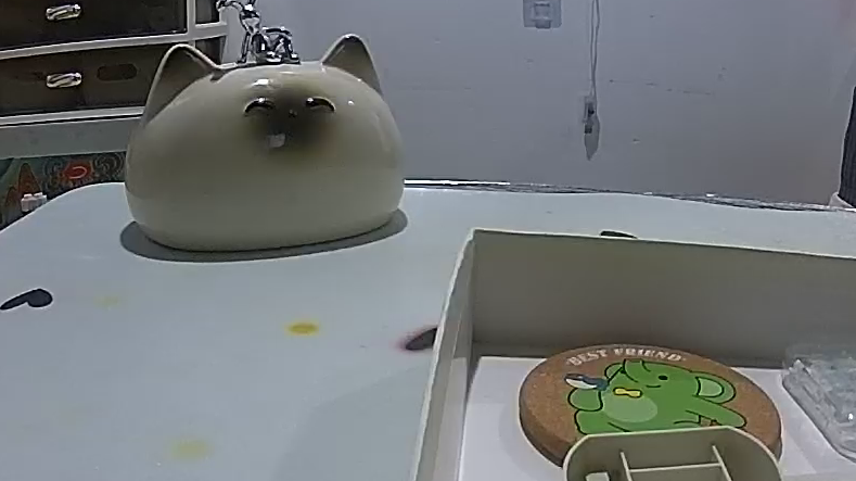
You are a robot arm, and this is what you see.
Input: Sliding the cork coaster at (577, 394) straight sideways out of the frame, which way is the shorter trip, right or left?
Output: right
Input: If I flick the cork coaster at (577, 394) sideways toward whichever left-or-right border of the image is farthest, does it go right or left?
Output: left
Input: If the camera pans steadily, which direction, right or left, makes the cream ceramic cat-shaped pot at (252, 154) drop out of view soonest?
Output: right
